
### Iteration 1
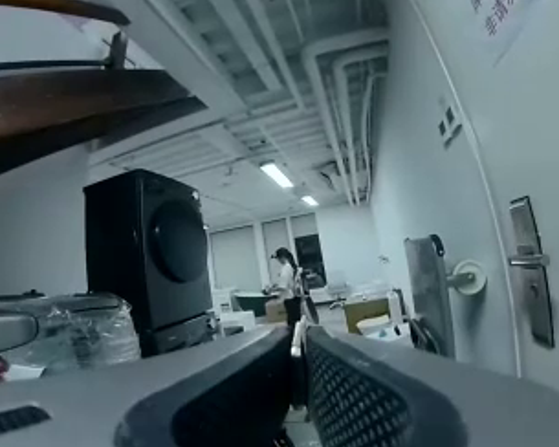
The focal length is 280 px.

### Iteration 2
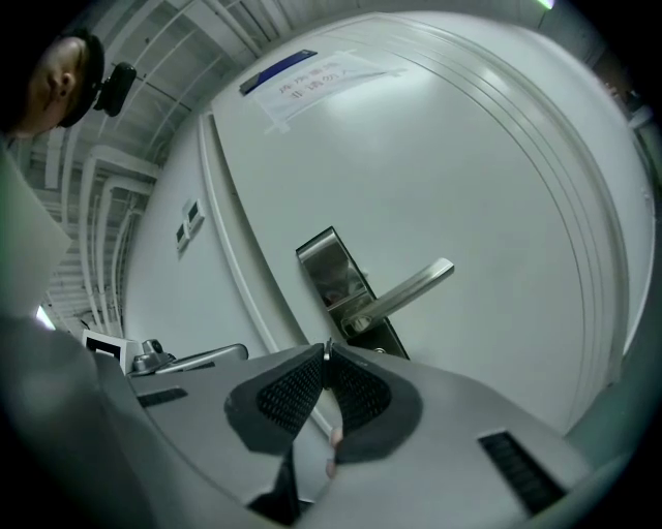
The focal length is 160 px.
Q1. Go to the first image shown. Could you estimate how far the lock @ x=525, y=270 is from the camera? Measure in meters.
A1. 0.50m, roughly.

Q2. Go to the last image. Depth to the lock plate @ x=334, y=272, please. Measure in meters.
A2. 0.23m or so.

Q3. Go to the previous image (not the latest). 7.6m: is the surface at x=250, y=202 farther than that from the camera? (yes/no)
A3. no

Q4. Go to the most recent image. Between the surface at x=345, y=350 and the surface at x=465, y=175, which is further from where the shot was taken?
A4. Farther: the surface at x=465, y=175

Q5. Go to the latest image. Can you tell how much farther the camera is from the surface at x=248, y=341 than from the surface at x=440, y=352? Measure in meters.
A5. It's 0.14m farther away.

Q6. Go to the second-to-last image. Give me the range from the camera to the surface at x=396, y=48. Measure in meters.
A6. Approximately 1.20m.

